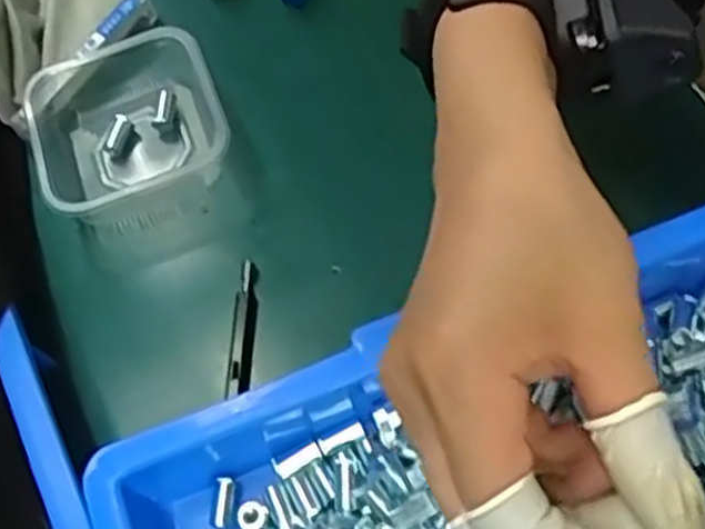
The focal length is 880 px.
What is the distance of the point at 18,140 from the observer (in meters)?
0.402

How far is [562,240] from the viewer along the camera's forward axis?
0.232 m

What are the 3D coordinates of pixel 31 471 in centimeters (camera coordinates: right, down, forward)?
(-11.3, 7.2, 31.0)

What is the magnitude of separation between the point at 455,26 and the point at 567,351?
0.124m

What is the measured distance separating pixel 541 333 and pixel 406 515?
0.360 feet

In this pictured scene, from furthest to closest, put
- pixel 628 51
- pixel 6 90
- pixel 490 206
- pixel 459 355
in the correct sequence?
pixel 6 90 > pixel 628 51 > pixel 490 206 > pixel 459 355

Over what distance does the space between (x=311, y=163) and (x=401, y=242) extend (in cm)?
5.6

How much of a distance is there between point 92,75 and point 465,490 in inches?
11.13

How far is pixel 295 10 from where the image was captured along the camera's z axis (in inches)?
16.98

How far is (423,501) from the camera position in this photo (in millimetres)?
299

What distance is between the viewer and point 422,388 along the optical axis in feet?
0.722

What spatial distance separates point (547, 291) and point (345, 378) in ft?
0.338

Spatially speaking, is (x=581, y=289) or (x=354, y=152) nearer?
(x=581, y=289)

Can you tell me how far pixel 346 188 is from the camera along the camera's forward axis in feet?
1.305

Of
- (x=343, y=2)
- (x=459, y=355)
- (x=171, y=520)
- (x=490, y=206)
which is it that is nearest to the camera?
(x=459, y=355)

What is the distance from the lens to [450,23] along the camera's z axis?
0.957 ft

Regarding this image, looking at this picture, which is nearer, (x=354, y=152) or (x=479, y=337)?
(x=479, y=337)

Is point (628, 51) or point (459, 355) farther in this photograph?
point (628, 51)

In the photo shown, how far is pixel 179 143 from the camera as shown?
16.06 inches

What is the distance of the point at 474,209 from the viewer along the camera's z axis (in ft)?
0.805

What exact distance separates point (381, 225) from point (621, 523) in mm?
187

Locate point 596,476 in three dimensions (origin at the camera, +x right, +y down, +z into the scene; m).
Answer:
(0.066, 0.057, 0.244)

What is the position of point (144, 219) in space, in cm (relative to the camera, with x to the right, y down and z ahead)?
(-9.3, -2.0, 39.0)
